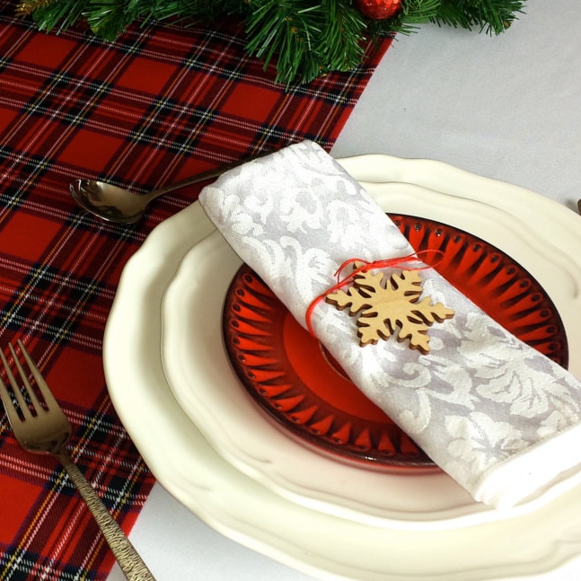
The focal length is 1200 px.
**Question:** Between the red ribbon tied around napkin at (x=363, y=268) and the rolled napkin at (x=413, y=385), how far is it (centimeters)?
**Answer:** 6.5 centimeters.

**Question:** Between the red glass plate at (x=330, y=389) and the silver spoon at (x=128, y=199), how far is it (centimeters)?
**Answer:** 21.2 centimeters.

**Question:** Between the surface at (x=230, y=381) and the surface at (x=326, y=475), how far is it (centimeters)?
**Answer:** 6.6 centimeters.

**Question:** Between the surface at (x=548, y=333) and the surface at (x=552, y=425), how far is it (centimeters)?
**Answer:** 6.9 centimeters.

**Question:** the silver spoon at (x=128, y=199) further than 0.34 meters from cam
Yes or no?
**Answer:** Yes.

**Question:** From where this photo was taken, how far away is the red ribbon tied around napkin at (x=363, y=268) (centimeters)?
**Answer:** 54.5 centimeters.

